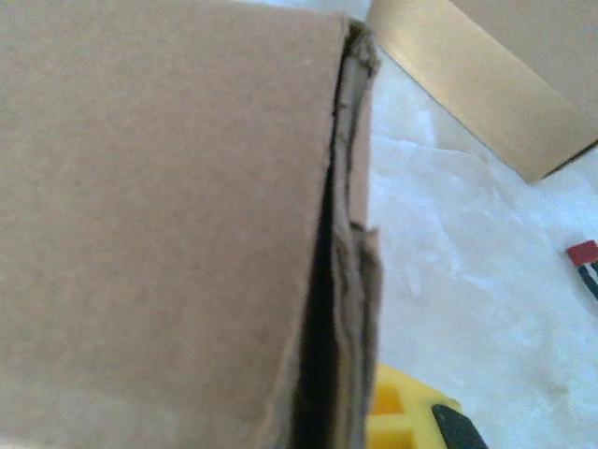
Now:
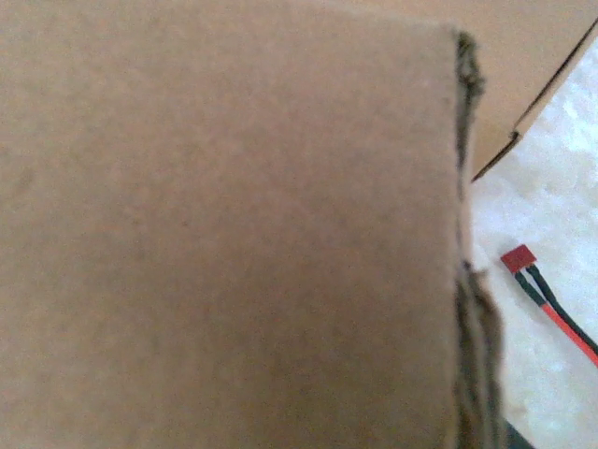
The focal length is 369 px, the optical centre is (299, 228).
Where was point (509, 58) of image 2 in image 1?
out of view
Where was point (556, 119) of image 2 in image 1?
out of view
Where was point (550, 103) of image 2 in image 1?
out of view
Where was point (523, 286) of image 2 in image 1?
[585, 279]
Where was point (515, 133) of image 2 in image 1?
out of view
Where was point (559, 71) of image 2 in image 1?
out of view
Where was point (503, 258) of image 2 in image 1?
[568, 251]
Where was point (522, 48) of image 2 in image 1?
out of view
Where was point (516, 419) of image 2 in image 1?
[557, 397]
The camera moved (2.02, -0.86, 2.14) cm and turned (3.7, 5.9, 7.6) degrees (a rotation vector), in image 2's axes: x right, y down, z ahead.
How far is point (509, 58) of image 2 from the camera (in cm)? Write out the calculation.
Same point in image 1: out of view, so can't triangulate
Depth ≈ 18.4 cm
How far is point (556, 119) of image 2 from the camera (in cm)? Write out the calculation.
Same point in image 1: out of view, so can't triangulate
Depth ≈ 24.1 cm
